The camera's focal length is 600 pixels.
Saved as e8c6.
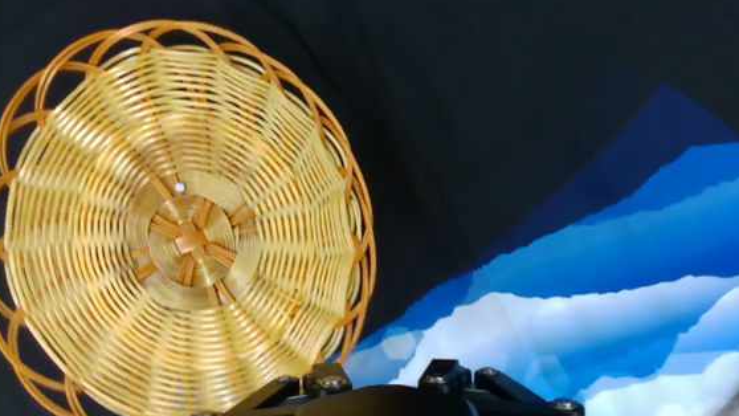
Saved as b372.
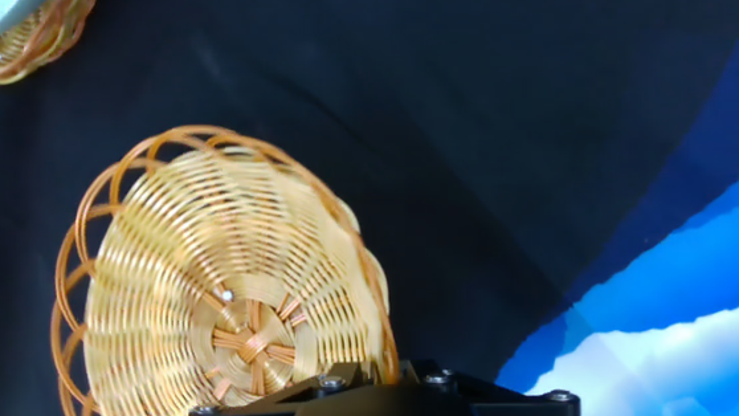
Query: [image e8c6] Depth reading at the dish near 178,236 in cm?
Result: I'd say 34.1 cm.
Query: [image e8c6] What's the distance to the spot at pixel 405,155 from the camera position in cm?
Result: 32.8 cm.
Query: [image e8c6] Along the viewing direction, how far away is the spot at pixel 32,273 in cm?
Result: Around 33.7 cm.
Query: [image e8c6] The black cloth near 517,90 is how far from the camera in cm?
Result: I'd estimate 31.8 cm.
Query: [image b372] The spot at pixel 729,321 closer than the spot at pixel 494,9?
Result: Yes
